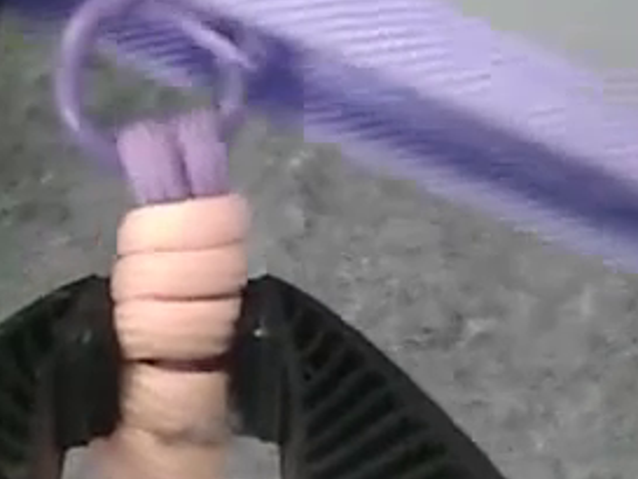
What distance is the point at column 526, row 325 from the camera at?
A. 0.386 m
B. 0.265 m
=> B. 0.265 m
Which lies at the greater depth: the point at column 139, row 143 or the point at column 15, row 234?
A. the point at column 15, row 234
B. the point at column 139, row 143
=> A. the point at column 15, row 234
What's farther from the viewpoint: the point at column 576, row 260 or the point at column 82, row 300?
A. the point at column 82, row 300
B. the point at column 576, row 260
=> B. the point at column 576, row 260
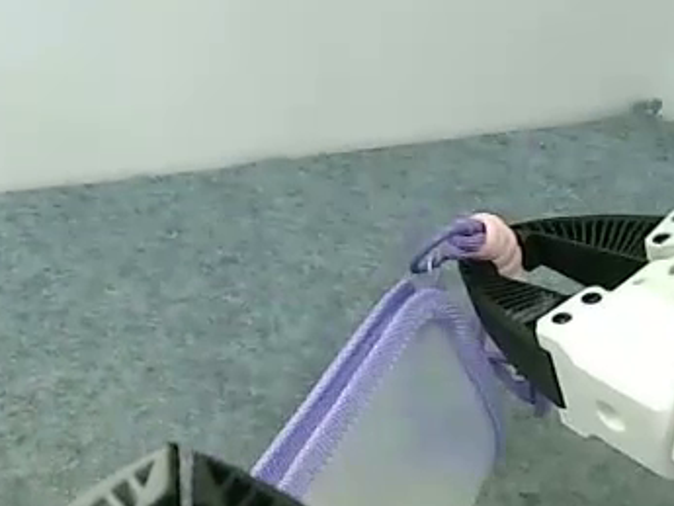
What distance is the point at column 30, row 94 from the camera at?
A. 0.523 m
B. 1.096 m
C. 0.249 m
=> A. 0.523 m
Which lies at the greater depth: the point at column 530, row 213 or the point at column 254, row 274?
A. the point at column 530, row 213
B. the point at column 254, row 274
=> A. the point at column 530, row 213
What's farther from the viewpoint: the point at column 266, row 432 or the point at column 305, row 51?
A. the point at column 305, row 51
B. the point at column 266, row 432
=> A. the point at column 305, row 51
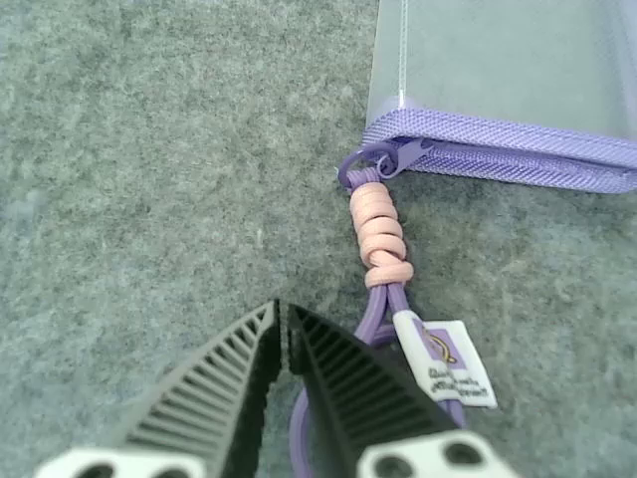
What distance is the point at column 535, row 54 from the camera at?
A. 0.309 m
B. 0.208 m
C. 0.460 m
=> B. 0.208 m
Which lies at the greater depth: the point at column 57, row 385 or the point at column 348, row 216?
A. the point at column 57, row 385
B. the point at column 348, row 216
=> B. the point at column 348, row 216
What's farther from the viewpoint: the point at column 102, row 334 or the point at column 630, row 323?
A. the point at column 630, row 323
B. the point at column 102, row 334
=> A. the point at column 630, row 323
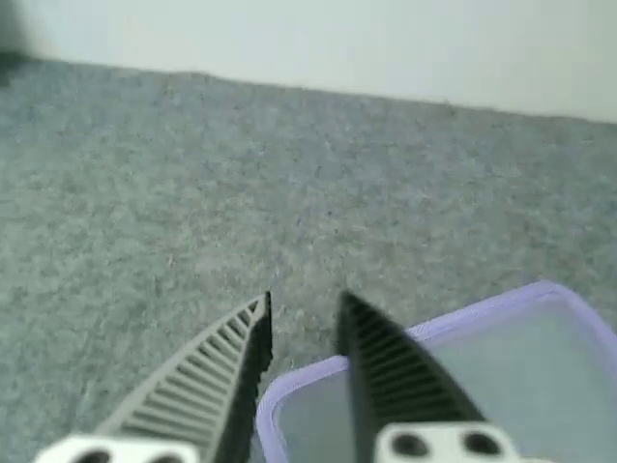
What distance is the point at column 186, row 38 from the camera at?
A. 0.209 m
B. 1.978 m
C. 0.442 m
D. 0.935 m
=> C. 0.442 m
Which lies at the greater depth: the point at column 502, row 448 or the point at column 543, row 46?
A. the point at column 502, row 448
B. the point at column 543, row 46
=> B. the point at column 543, row 46
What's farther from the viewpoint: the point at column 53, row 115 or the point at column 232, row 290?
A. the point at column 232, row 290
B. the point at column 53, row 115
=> B. the point at column 53, row 115
